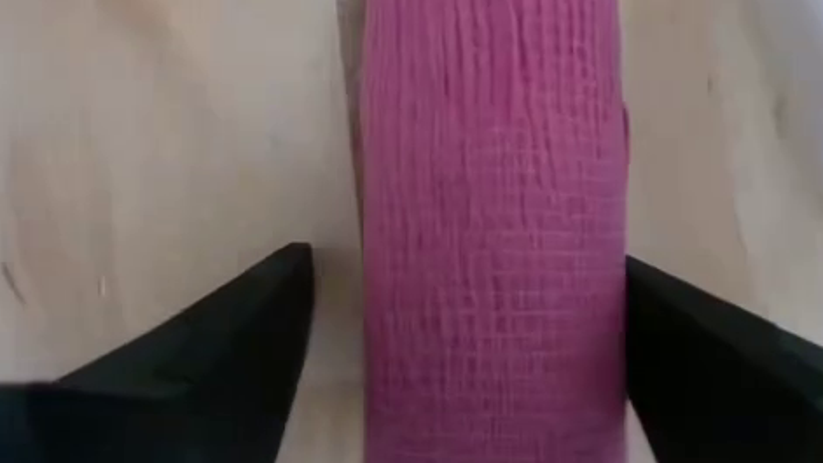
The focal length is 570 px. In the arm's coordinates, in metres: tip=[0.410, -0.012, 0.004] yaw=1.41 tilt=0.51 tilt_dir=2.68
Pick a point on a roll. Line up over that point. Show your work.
Roll: pixel (491, 156)
Spot straight below the gripper: (463, 269)
Gap right in the image ≈ -0.006 m (measured in the arm's xy plane; from this camera angle, the point appears right of the landing spot)
Gap up in the image ≈ 0.016 m
Image right, in the arm's axes = (cos(yaw), sin(yaw)) = (cos(1.41), sin(1.41)) = (0.160, 0.987)
Image up, in the arm's axes = (-sin(yaw), cos(yaw)) = (-0.987, 0.160)
Move = gap right * image right + gap up * image up = -0.006 * (0.160, 0.987) + 0.016 * (-0.987, 0.160) = (-0.017, -0.003) m
Goal = tip + move = (0.410, -0.012) + (-0.017, -0.003) = (0.393, -0.015) m
Length of the move = sqrt((-0.017)^2 + (-0.003)^2) = 0.017 m
Already lined up (within 0.02 m)? 0.017 < 0.02, so yes
